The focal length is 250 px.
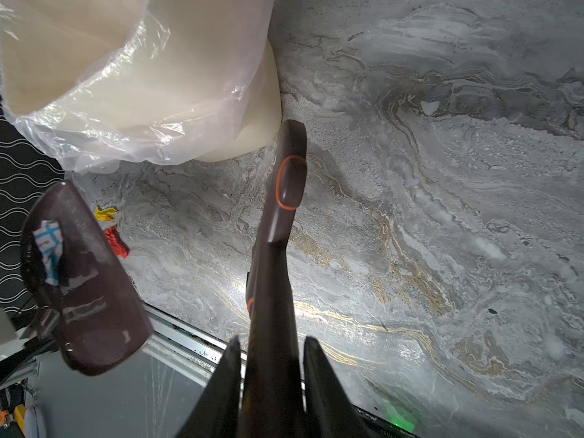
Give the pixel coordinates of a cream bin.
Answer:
[261,95]

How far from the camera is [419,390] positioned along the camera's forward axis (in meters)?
0.336

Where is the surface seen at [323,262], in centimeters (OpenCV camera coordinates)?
(4.5, 6.1, 37.7)

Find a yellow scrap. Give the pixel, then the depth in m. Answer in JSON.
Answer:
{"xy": [106, 212], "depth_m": 0.534}

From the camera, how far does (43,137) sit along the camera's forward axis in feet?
0.631

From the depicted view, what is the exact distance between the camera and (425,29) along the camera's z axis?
1.092 ft

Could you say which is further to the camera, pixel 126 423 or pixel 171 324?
pixel 126 423

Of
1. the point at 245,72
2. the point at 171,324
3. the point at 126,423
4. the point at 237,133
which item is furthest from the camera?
the point at 126,423

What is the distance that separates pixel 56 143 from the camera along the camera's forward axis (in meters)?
0.194

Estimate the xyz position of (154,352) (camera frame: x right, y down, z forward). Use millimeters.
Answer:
(-283, 256, 487)

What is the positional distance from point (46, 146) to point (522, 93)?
503 mm

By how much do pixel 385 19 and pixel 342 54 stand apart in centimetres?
6.7

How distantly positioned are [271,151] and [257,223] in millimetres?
116

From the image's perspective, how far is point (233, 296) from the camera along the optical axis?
0.430 metres

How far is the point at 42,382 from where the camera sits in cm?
61.9

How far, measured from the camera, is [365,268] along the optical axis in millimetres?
358

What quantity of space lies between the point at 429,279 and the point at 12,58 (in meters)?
0.512

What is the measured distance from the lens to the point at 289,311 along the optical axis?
0.097 m

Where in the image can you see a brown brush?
[285,190]

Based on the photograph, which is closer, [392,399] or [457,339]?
[457,339]
